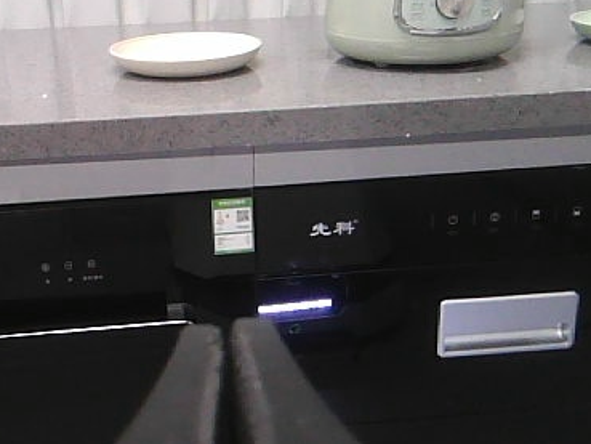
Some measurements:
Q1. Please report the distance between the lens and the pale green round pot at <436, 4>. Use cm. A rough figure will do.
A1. 91

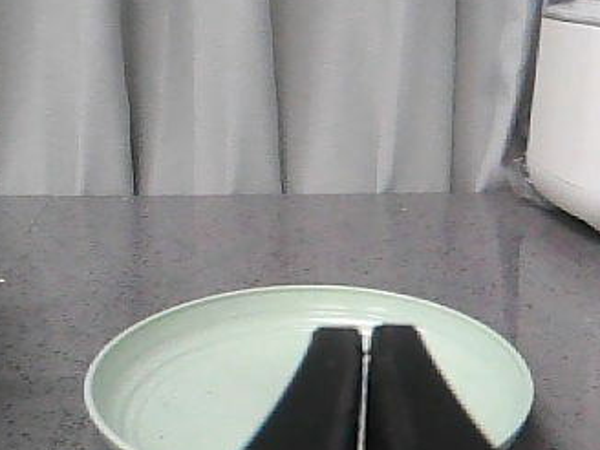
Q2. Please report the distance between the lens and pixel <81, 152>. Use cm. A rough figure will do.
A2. 80

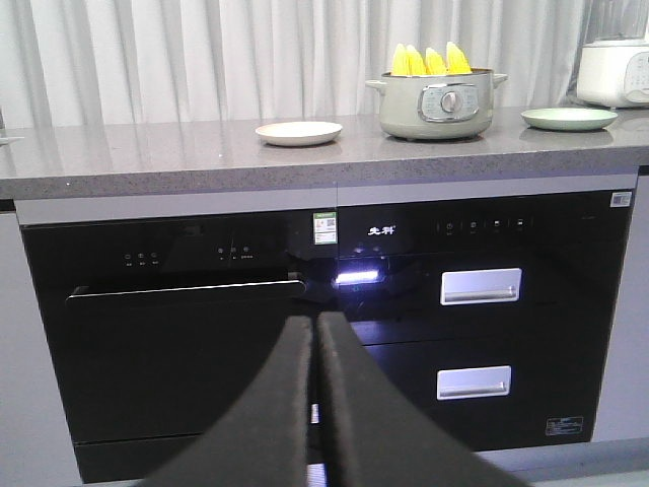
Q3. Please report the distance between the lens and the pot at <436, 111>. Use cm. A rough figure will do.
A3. 101

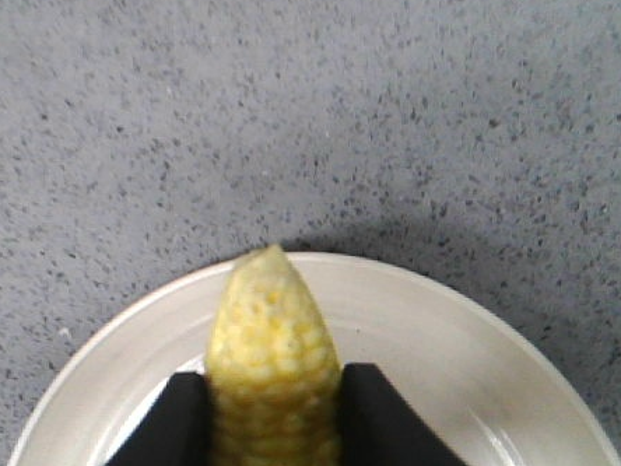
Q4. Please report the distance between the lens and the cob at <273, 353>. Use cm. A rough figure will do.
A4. 12

